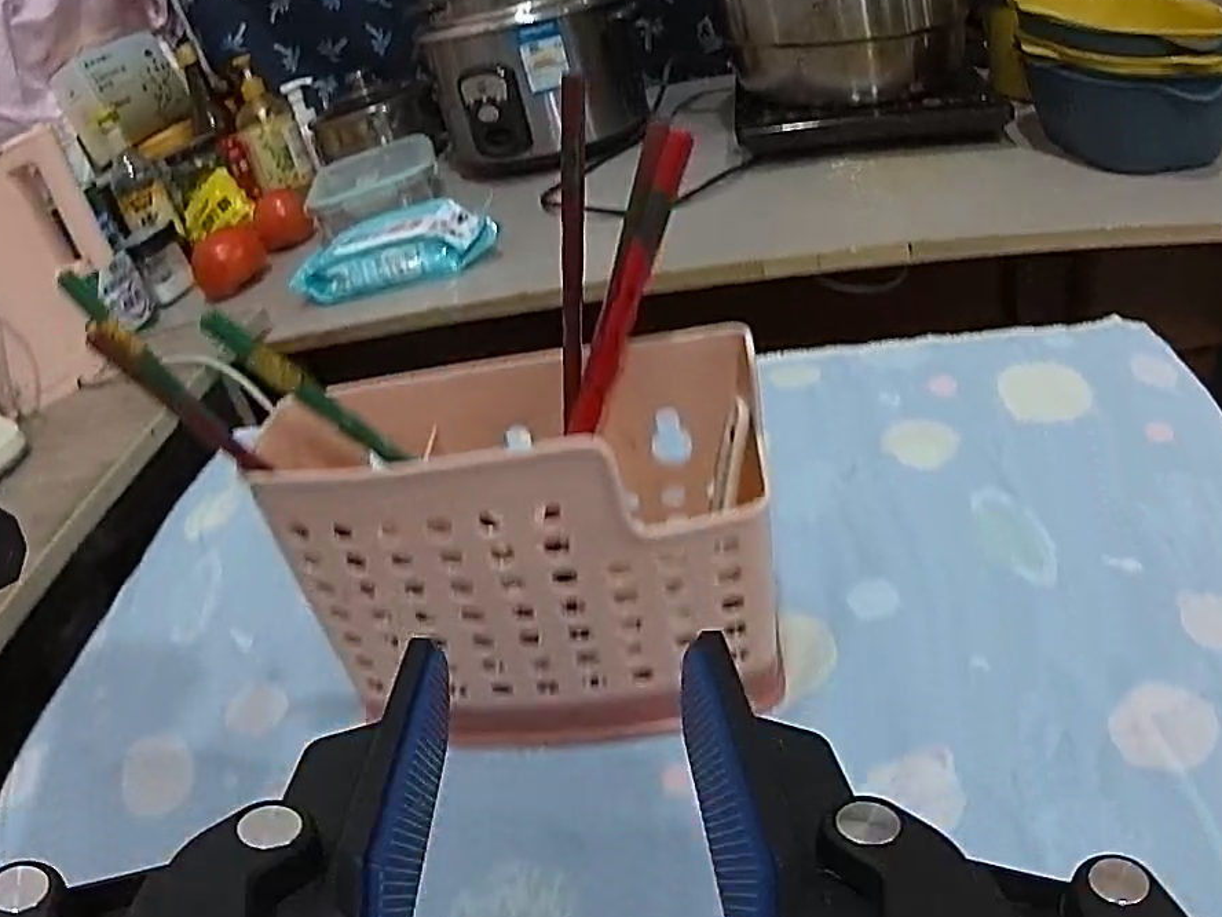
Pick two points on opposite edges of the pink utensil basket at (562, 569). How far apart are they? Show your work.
Physical size ≈ 15.9 cm
Edge pixels: (492, 359), (549, 743)
Apparent size = √((549 − 492)² + (743 − 359)²) = 388 px
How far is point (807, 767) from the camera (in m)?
0.087
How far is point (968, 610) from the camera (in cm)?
34.3
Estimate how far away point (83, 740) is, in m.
0.394
